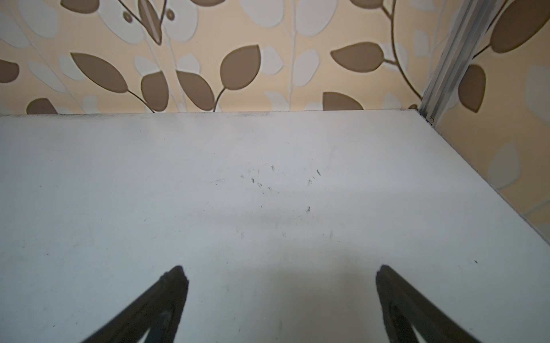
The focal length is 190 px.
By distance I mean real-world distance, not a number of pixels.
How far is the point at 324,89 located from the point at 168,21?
13.71 inches

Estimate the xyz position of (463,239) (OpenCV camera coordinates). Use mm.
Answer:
(192, 72, 203)

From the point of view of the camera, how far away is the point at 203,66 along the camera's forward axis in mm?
431

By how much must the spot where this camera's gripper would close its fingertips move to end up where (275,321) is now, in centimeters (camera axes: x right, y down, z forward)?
(-0.5, 7.0, 6.6)

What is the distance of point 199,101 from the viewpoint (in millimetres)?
481

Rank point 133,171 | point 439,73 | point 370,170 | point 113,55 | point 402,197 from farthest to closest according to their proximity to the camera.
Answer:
point 113,55 > point 439,73 > point 133,171 > point 370,170 > point 402,197

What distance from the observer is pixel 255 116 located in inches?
17.01

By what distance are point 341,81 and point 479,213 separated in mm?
326

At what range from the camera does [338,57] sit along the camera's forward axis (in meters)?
0.41

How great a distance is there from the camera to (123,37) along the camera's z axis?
406 mm

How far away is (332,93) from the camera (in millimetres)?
450

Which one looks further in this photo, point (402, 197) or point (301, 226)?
point (402, 197)

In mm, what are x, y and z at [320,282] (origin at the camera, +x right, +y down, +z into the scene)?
(36, 101, 180)

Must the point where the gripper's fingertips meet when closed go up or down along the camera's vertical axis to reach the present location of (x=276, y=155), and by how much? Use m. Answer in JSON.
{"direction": "up", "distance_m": 0.069}

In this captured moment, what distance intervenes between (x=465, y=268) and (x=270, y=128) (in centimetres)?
32.9

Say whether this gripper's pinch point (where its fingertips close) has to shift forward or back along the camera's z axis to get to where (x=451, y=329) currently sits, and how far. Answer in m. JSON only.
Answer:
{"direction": "back", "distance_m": 0.037}

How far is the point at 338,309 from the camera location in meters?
0.16

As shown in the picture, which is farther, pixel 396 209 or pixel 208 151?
pixel 208 151

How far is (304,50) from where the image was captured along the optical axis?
40.1cm

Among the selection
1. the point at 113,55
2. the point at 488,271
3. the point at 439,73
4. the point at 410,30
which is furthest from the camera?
the point at 113,55

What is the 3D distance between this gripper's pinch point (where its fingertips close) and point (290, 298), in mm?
98

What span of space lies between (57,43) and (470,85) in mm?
859

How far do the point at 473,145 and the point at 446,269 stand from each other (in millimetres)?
295

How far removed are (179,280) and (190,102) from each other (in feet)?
1.57

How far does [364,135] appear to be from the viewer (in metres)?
0.36

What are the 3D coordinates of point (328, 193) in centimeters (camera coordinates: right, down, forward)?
(6.2, 3.4, 25.7)

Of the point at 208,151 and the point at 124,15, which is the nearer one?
the point at 208,151
